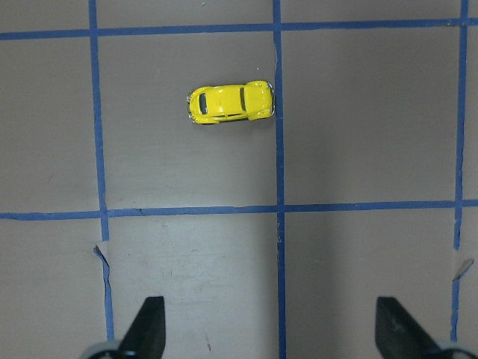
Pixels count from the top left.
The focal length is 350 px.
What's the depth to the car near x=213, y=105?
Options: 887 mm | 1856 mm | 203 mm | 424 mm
424 mm
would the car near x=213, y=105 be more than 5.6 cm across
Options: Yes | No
No
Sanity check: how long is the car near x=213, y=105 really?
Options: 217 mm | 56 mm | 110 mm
110 mm
